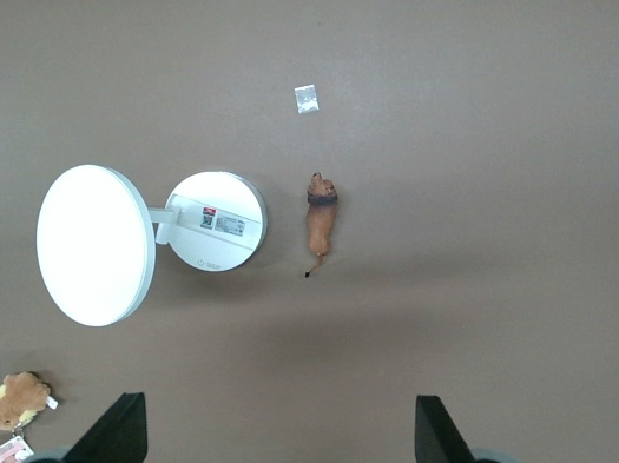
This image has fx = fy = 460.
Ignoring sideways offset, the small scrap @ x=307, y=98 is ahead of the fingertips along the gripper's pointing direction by 0.389m.
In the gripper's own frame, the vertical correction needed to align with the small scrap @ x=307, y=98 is 0.186m up.
